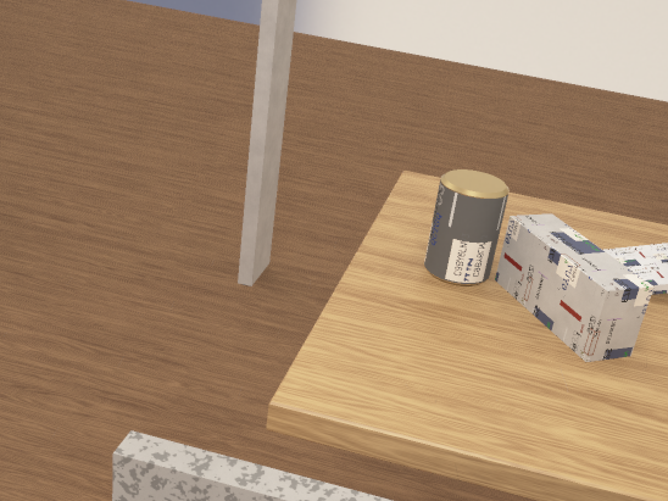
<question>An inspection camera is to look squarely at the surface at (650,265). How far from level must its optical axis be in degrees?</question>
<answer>79 degrees</answer>
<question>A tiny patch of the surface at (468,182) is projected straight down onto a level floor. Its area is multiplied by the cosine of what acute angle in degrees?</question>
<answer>0 degrees</answer>
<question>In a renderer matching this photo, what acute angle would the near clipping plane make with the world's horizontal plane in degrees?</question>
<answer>65 degrees</answer>
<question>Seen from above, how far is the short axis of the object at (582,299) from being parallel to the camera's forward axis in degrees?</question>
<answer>68 degrees</answer>
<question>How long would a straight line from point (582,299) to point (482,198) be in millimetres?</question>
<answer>148 millimeters</answer>
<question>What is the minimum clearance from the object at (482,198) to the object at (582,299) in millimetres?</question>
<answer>7 millimeters</answer>
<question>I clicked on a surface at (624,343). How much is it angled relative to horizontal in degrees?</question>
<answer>90 degrees</answer>
